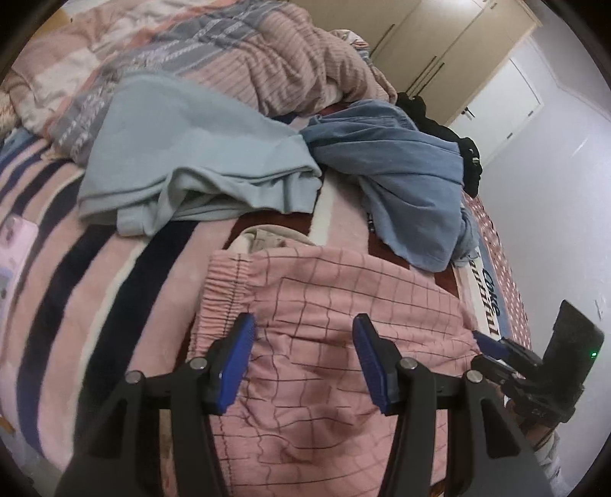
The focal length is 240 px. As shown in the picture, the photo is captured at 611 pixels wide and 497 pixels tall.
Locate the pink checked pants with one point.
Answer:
[336,344]

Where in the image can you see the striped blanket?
(76,291)

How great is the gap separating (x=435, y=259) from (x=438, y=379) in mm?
275

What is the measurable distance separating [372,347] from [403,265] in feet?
0.780

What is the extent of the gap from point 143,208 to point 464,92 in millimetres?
2274

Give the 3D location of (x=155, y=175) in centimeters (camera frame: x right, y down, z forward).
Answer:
(-13.1, -7.2, 16.7)

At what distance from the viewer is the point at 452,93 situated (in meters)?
1.287

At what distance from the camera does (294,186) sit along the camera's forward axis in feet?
0.829

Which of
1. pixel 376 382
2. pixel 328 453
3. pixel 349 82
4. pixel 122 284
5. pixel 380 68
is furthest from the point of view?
pixel 380 68

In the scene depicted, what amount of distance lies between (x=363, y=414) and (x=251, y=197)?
0.658ft

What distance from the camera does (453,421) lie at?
5.4 cm

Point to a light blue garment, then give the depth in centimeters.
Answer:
(191, 153), 19.0 centimeters

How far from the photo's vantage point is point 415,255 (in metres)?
0.304

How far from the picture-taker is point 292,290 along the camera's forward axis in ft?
0.429

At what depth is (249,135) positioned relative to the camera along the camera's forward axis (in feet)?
0.824

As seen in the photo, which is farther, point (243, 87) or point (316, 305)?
point (243, 87)

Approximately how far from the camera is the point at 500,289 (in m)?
0.494

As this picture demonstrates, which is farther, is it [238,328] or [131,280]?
[131,280]

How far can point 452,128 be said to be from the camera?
196.5cm

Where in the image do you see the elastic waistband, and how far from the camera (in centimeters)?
(225, 291), 11.9 centimeters

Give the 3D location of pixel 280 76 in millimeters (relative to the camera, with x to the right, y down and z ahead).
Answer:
(-40, -296, 298)
